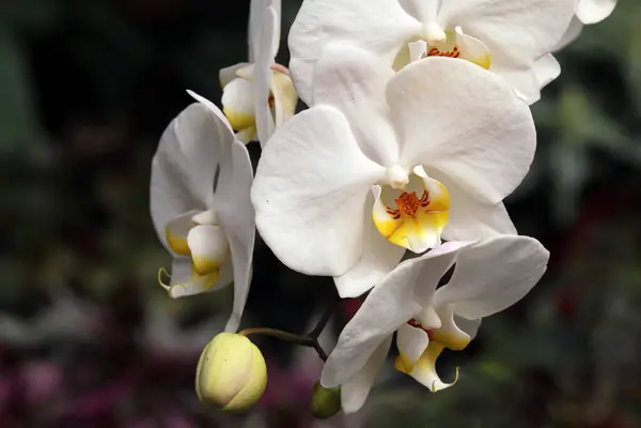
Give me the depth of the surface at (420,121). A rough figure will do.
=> 40 cm.
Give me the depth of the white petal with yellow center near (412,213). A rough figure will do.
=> 40 cm.
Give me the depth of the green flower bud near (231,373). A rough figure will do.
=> 40 cm.
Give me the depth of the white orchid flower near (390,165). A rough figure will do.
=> 41 cm.
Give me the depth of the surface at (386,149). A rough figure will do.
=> 41 cm.
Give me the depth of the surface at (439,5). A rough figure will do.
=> 43 cm.
